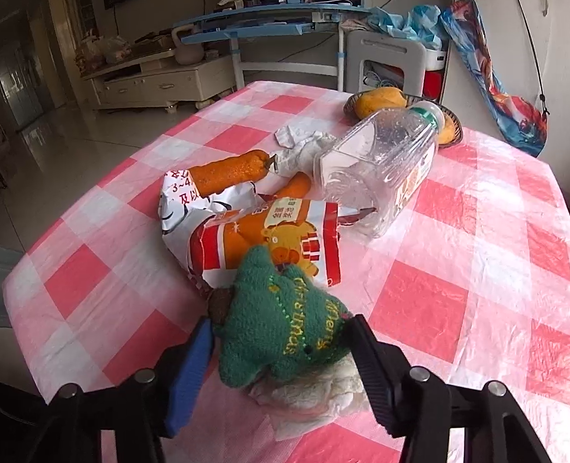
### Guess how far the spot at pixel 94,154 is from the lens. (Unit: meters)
Estimated at 1.336 meters.

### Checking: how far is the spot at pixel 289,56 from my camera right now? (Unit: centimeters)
Estimated at 128.5 centimeters.

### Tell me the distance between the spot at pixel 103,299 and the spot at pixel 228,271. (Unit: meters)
Around 0.098 meters, point to point.

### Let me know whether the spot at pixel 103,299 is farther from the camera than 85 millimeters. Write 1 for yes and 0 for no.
1

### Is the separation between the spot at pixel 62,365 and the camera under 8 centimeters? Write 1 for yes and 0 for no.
0

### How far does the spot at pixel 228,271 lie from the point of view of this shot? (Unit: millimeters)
Close to 141 millimeters.

